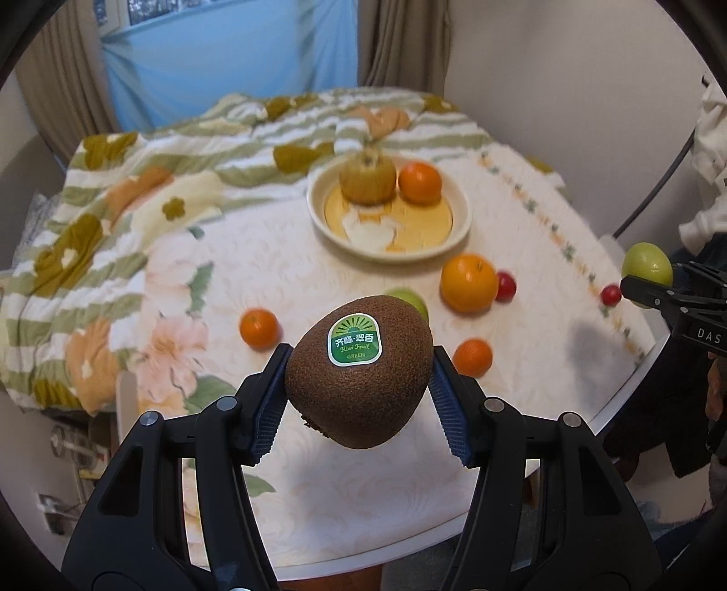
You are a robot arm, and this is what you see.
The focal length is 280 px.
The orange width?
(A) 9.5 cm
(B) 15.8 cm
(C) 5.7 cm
C
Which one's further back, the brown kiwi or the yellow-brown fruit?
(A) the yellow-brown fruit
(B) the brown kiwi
A
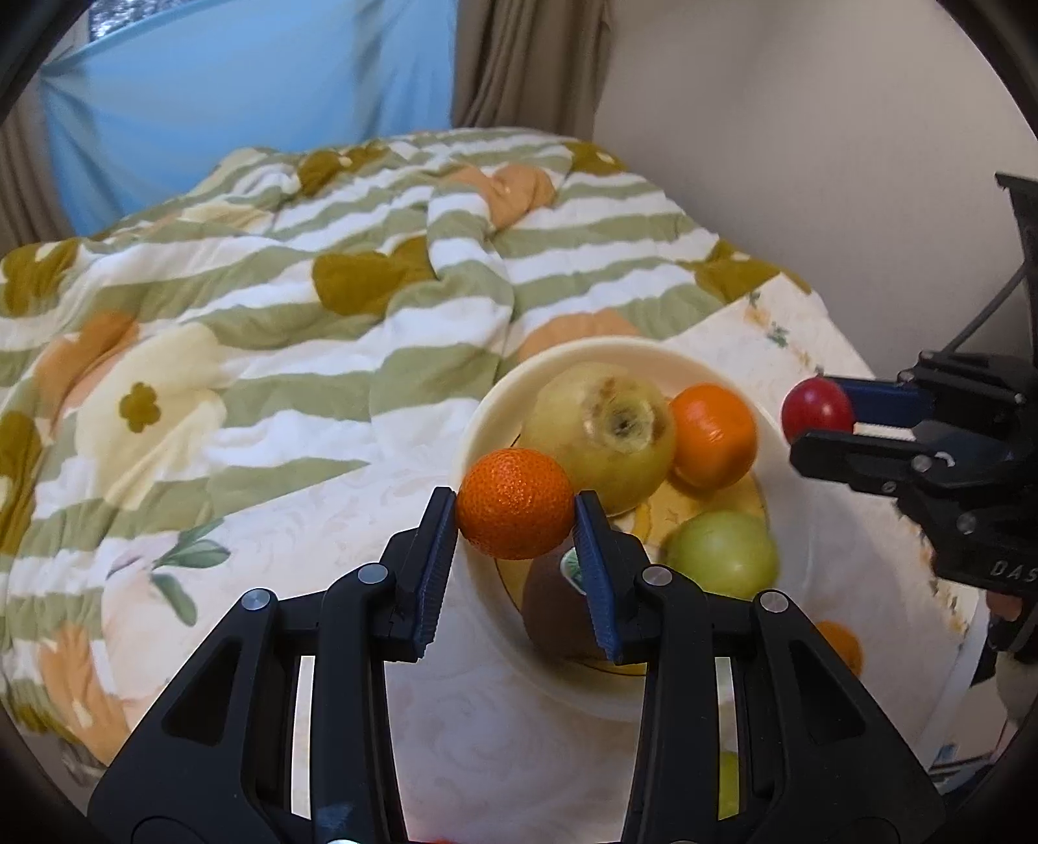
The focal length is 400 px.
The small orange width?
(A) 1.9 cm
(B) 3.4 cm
B
